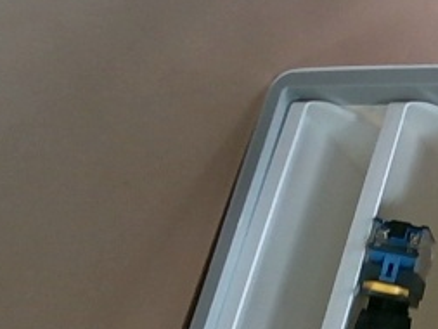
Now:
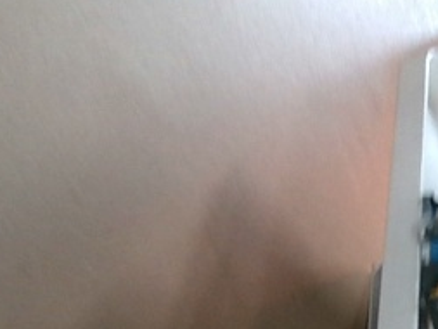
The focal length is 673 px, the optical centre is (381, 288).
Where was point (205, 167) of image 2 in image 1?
out of view
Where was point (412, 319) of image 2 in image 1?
moved
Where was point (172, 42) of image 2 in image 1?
out of view
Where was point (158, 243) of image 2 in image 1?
out of view
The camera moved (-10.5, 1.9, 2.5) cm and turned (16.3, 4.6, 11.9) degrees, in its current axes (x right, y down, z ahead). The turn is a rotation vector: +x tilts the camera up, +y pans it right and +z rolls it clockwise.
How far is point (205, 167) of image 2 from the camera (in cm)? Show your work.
Same point in image 1: out of view, so can't triangulate
Estimated depth ~ 25.5 cm
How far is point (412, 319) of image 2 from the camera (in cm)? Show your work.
Same point in image 1: it moved, so can't triangulate
Estimated depth ~ 18.4 cm
